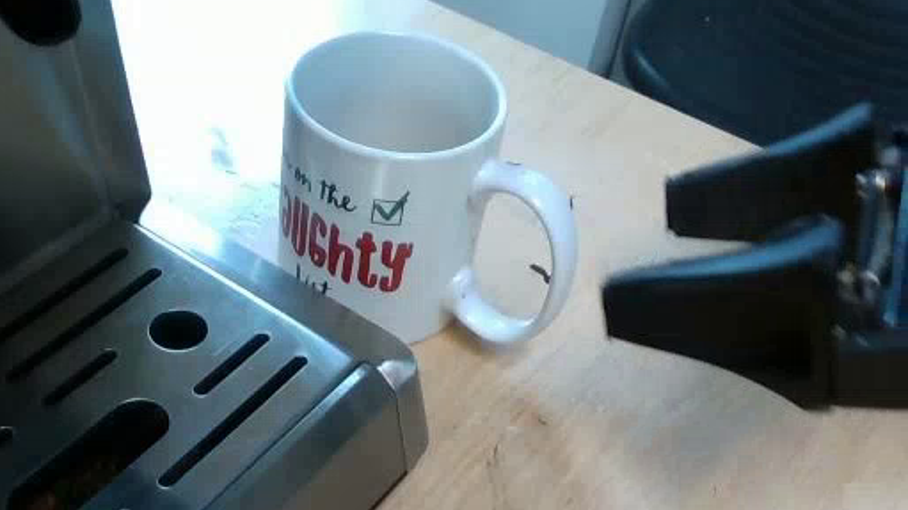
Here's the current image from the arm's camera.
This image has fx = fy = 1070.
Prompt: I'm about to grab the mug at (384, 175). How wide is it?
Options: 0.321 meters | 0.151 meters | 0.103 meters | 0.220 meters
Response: 0.103 meters

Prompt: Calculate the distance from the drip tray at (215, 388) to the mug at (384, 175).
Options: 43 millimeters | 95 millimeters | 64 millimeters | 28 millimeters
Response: 95 millimeters

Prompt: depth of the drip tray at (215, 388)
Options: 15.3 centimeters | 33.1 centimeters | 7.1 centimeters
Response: 33.1 centimeters

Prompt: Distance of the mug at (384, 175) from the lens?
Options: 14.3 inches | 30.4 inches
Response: 14.3 inches

